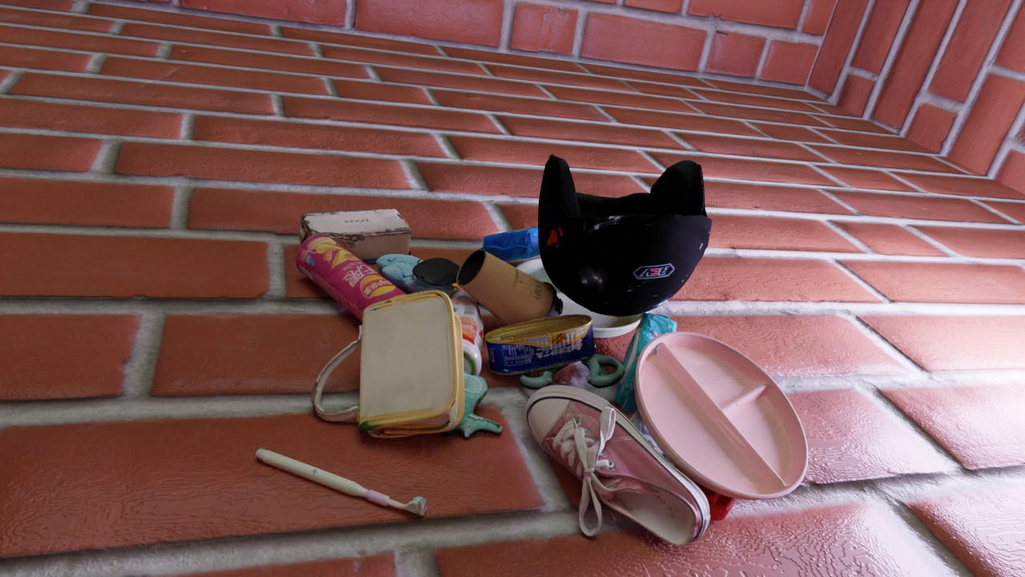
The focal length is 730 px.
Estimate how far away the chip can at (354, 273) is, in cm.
104.6
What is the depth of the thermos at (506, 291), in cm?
103.8
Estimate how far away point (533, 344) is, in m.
0.959
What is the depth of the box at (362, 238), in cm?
119.5
